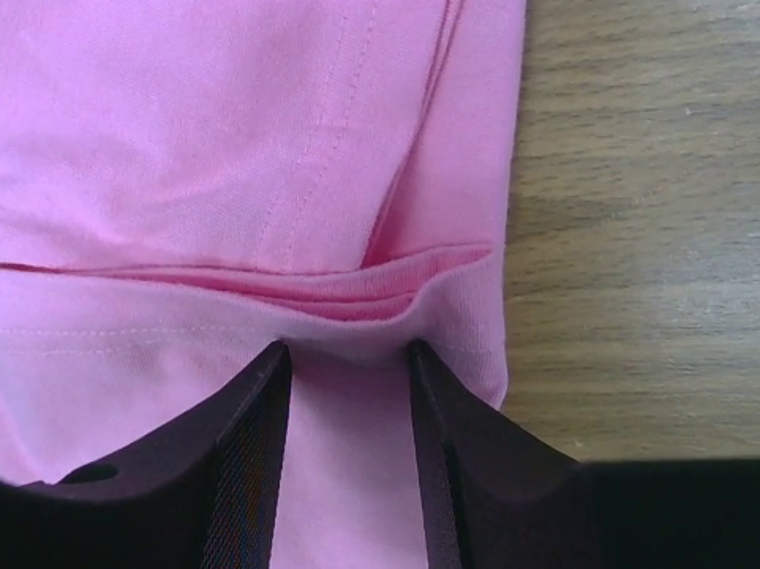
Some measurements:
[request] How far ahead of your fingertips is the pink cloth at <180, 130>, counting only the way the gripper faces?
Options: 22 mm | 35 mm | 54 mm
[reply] 35 mm
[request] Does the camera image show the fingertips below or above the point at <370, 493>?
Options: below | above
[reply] above
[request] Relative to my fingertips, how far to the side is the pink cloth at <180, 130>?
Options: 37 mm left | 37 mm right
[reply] 37 mm left
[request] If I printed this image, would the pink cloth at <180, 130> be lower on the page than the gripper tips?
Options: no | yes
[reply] no
